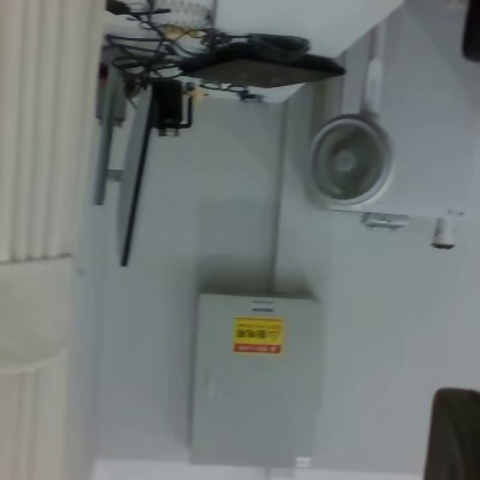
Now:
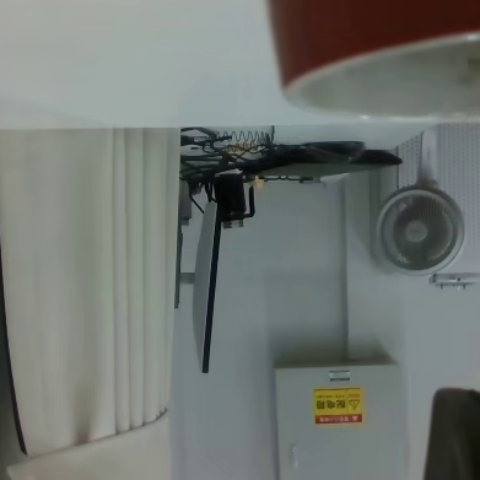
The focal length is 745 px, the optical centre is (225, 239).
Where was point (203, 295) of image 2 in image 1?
[128, 190]
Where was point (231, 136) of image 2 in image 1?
[170, 9]
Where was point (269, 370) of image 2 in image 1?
[193, 295]
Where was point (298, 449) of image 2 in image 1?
[215, 375]
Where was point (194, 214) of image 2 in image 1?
[128, 114]
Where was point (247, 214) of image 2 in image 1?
[183, 124]
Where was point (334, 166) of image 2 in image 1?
[276, 70]
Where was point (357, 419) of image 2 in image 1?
[276, 350]
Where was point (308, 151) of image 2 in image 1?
[251, 45]
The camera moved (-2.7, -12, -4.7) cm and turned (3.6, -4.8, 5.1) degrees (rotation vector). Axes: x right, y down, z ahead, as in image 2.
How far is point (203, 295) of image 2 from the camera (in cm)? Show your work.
Match in image 1: (128, 190)
Lens distortion: small
Corrected for the turn = (128, 190) rotated by (-3.6, 4.8, -5.1) degrees = (189, 243)
Shift in y = 243 - 295 = -52 px
Pixels from centre = 243 - 239 = 4 px
Depth = (focal length × move down - pixels from centre × move ahead) / shift = (745 × (-12) - 4 × (-4.7)) / (-52) = (-8940 - (-18.8)) / (-52) = -8921.2 / (-52) = 171.6 cm
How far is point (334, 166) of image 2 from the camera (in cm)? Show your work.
Match in image 1: (276, 70)
Lens distortion: small
Corrected for the turn = (276, 70) rotated by (-3.6, 4.8, -5.1) degrees = (325, 111)
Shift in y = 111 - 166 = -55 px
Pixels from centre = 111 - 239 = -128 px
Depth = (focal length × move down - pixels from centre × move ahead) / shift = (745 × (-12) - (-128) × (-4.7)) / (-55) = (-8940 - 601.6) / (-55) = -9541.6 / (-55) = 173.5 cm
